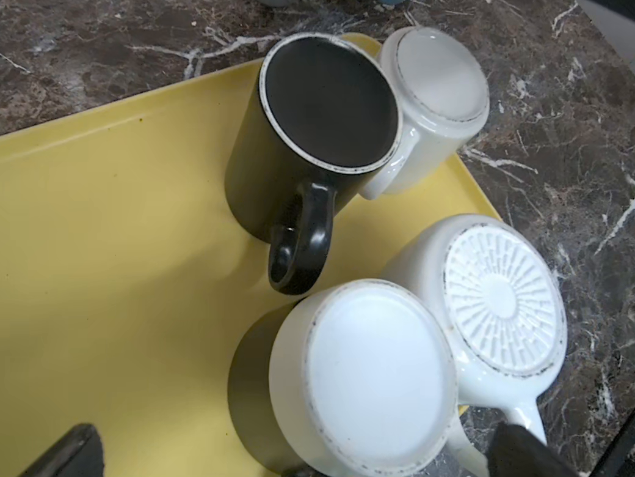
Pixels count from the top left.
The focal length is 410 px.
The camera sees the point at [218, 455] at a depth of 22 cm.
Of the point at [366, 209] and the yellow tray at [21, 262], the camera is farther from the point at [366, 209].
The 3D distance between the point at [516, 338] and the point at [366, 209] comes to 14 cm.
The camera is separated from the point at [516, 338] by 21 cm.
